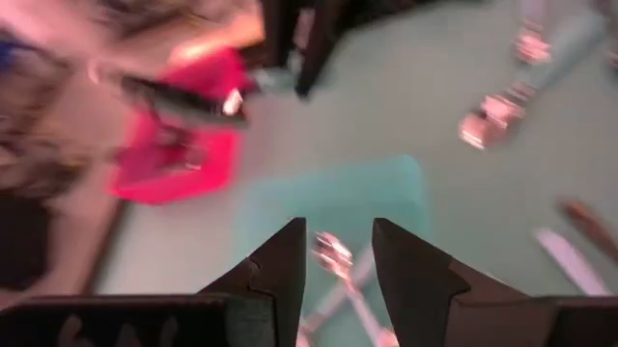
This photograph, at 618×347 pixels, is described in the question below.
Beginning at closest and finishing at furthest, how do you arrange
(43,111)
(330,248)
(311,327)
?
(311,327) → (330,248) → (43,111)

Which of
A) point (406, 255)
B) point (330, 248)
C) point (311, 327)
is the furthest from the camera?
point (330, 248)

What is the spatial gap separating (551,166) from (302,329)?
0.898ft

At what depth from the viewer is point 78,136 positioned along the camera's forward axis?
2880 millimetres

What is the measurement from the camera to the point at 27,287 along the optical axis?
6.650 ft

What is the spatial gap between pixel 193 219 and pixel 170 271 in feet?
0.24

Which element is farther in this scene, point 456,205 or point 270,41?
point 456,205

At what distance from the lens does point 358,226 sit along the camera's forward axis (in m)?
0.33

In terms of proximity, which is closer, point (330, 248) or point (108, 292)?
point (330, 248)

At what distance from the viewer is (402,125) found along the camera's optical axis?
1.209 ft

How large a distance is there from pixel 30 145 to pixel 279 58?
3920 mm

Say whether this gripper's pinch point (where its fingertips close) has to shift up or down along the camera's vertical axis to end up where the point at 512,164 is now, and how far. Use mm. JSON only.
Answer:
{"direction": "up", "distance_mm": 31}

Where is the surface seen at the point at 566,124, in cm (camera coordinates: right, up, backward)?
(23.9, 4.9, -29.0)

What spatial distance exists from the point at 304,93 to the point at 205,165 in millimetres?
263

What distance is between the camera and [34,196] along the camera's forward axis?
2527 mm

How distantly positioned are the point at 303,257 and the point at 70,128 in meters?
3.82

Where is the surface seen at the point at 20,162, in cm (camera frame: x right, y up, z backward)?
(-264.3, 12.9, -280.9)

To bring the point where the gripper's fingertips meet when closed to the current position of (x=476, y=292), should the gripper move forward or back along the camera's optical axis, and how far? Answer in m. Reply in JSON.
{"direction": "back", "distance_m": 0.051}

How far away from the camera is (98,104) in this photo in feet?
10.00

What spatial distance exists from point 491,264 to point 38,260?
2.63m

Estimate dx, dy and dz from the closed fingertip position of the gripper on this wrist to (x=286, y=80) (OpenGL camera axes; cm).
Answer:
(-2.4, 7.2, -6.1)

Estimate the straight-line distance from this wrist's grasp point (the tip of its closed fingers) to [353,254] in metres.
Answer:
0.22

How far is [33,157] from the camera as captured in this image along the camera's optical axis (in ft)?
9.41

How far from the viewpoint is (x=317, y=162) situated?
0.40m

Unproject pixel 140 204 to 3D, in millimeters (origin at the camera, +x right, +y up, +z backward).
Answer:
(-282, -46, -511)

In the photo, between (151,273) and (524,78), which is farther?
(151,273)

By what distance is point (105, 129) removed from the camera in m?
2.73
